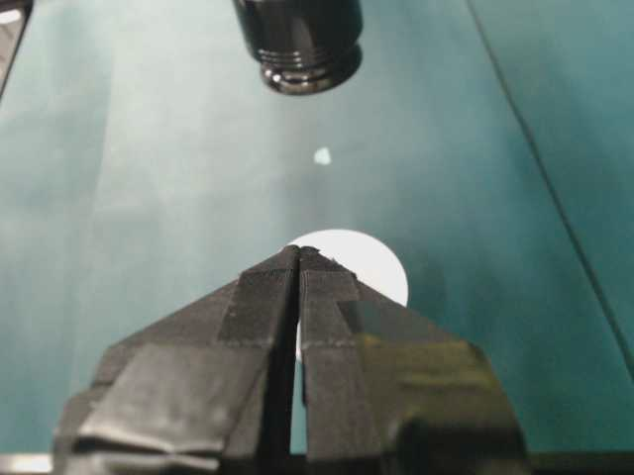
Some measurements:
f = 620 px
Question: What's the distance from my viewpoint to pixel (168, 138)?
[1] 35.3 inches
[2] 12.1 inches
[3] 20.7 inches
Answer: [3]

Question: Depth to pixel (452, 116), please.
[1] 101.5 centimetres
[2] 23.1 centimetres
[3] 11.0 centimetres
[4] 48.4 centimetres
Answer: [4]

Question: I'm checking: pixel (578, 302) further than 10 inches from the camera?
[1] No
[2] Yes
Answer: [2]

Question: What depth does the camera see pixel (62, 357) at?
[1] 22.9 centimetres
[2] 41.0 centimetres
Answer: [2]

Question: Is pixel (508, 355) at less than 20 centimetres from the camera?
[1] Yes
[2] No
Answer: [2]

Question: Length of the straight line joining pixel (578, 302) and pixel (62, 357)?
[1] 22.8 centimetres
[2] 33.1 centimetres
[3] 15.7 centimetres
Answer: [2]

